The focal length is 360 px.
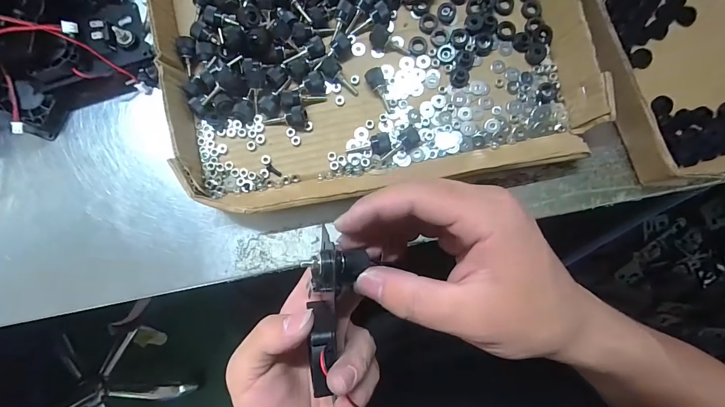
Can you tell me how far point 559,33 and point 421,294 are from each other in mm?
250

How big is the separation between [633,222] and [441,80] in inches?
28.03

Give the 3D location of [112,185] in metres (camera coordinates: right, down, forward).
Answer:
(-0.203, -0.015, 0.291)

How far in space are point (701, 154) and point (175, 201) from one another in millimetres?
430

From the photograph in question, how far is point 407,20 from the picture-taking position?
299mm

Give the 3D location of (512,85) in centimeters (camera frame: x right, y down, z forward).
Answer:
(12.3, -9.7, 29.3)

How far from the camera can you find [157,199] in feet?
0.96

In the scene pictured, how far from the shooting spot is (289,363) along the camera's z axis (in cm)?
21.4

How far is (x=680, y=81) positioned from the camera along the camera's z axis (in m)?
0.29

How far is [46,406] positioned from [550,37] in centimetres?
123.0

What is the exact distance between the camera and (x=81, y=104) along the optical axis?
0.30 meters

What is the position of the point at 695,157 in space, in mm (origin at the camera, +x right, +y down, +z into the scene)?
(269, -37, 289)

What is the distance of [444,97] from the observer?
291 mm

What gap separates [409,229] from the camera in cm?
23.2

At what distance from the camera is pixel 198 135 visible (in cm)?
28.8

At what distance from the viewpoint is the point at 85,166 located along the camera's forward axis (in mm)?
291

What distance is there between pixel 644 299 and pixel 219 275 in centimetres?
91.5

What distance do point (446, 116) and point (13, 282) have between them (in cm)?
37.5
